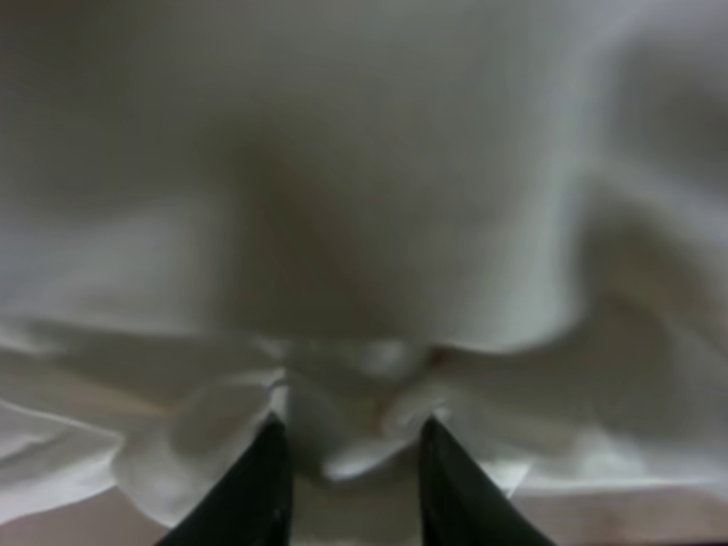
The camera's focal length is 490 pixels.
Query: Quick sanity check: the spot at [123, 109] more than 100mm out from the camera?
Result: no
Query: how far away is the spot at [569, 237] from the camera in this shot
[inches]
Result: 4.1
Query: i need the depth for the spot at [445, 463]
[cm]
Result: 7.5
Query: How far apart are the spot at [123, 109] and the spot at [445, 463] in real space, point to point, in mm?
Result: 76
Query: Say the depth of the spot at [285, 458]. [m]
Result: 0.088
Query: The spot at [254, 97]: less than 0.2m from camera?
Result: yes
